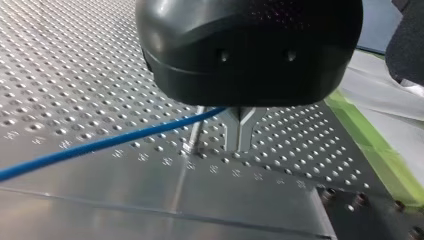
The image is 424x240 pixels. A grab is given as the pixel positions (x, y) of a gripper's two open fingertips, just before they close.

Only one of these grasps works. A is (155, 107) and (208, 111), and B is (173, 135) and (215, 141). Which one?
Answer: B

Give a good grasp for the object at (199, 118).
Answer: [[116, 124], [209, 142]]

